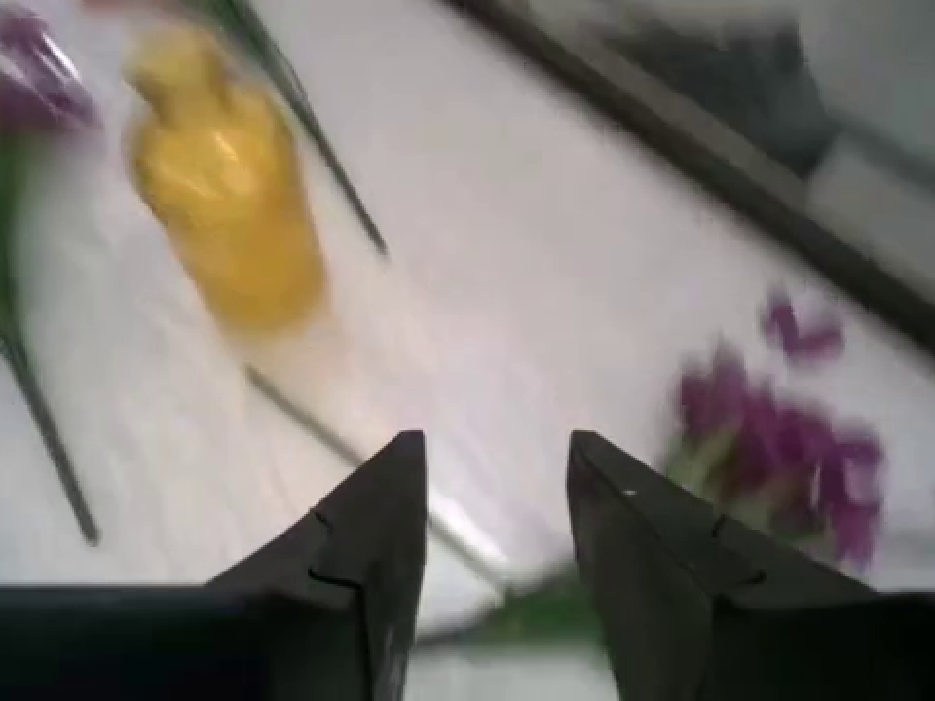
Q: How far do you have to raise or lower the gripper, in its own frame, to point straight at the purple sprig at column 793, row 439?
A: Down by 7.3 cm
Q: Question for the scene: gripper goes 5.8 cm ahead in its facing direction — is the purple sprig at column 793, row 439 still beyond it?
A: Yes
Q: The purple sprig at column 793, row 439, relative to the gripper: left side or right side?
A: right
